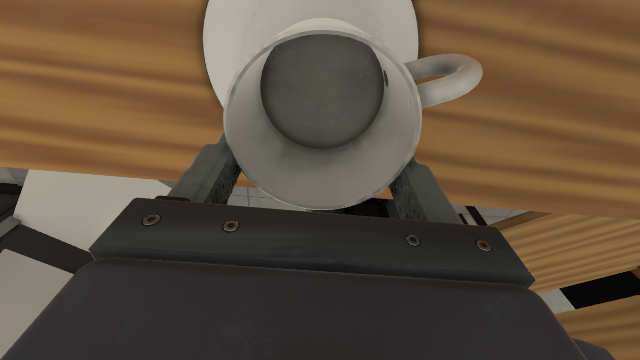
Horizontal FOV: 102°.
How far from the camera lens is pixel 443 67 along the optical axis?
0.140m

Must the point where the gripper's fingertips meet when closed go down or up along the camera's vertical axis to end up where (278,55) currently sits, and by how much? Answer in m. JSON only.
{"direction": "up", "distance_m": 0.053}

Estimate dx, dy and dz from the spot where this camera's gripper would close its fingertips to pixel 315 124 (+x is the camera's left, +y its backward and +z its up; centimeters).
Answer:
(0.2, -2.2, 1.7)

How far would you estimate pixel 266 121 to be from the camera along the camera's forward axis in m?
0.176

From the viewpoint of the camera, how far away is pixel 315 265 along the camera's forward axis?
0.064 metres

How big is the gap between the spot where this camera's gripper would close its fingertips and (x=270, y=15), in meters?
0.143

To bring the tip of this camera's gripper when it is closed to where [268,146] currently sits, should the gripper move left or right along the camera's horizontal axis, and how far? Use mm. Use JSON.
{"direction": "left", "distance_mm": 31}

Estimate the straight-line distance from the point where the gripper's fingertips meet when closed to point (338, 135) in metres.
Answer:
0.032

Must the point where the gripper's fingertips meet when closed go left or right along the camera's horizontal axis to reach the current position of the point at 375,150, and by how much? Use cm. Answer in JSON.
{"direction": "right", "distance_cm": 3.5}

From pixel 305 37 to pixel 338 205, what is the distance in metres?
0.099

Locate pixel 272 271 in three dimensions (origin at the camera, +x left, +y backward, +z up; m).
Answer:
(0.011, -0.061, -0.021)

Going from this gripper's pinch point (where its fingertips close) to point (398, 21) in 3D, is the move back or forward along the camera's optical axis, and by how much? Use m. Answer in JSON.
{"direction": "forward", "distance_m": 0.065}

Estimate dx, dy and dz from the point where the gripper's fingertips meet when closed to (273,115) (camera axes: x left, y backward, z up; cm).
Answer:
(3.1, -1.8, 2.3)

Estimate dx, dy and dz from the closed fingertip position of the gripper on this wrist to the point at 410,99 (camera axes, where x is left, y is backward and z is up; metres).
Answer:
(-0.041, 0.047, 0.014)

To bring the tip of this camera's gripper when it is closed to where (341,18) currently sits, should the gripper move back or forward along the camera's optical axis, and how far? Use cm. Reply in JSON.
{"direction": "forward", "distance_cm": 6.6}

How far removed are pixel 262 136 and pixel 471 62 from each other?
0.382 ft

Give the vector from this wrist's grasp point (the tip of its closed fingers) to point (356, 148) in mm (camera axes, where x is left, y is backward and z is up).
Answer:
(-26, -19, 0)

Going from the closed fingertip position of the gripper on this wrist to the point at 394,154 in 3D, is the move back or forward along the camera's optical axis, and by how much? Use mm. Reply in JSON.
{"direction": "back", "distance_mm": 22}

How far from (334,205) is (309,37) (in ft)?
0.323

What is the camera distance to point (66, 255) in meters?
0.993
